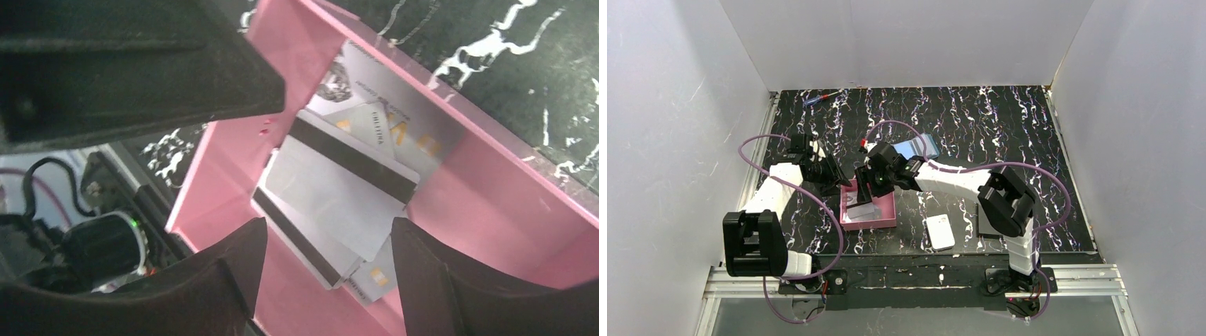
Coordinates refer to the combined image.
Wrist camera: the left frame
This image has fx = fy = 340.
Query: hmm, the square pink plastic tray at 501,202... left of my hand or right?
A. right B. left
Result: A
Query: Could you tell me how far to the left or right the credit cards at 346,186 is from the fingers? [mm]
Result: right 16 millimetres
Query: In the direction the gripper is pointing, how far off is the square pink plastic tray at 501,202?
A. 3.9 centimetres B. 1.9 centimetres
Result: B
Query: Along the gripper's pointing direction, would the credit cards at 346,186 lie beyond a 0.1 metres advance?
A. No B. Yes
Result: A
